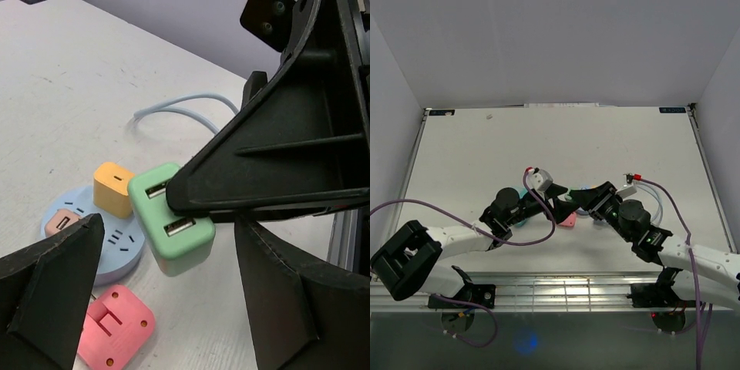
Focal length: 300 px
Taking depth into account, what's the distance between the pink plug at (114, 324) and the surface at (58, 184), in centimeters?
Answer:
17.3
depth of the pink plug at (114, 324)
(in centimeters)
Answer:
25.4
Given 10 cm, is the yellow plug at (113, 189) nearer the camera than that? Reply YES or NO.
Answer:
NO
